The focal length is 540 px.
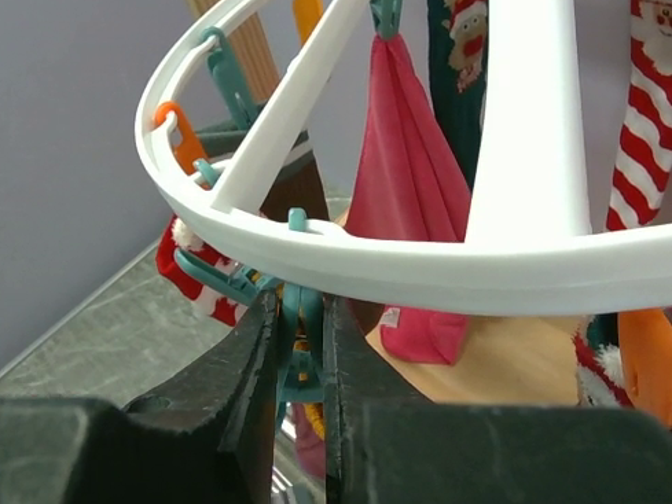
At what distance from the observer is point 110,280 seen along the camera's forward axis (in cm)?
78.4

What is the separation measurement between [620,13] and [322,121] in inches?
16.66

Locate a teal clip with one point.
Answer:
(301, 364)

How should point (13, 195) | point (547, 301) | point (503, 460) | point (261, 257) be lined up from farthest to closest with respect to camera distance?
point (13, 195)
point (261, 257)
point (547, 301)
point (503, 460)

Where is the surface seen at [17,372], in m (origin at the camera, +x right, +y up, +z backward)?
(-0.420, -0.159, -0.699)

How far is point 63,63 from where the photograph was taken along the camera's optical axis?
0.621 meters

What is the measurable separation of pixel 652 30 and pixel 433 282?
0.311 meters

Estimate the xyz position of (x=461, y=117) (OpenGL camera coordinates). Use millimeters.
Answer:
(98, 106, -424)

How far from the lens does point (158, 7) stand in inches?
26.49

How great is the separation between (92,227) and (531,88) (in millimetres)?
721

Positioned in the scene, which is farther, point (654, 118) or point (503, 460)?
point (654, 118)

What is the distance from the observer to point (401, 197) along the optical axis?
447 mm

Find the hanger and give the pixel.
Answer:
(491, 268)

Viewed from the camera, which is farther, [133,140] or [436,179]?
[133,140]

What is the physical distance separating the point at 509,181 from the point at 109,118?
0.677 meters

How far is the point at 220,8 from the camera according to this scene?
27.2cm

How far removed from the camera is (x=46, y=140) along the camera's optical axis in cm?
64.5

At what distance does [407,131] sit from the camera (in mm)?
413

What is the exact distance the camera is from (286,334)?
5.42 inches
